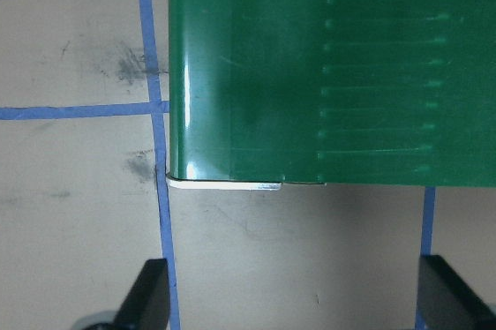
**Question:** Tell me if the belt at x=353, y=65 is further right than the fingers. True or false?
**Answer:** true

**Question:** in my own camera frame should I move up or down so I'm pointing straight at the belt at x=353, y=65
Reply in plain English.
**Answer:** Shift up, then it points at the belt at x=353, y=65.

